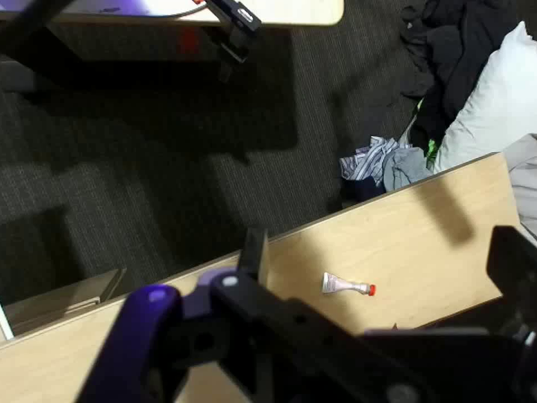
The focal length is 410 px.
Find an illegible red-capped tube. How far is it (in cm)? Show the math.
Pixel: (342, 285)
Edges: (322, 282), (375, 293)
Span in pixels = √((375 − 322)² + (293 − 282)²) = 54 px
True span ≈ 8.3 cm
Distance = focal length × true span / span in pixels = 410 × 8.3 / 54 = 63.0 cm
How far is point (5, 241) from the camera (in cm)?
121.3
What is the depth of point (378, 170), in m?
1.413
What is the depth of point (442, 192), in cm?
63.7
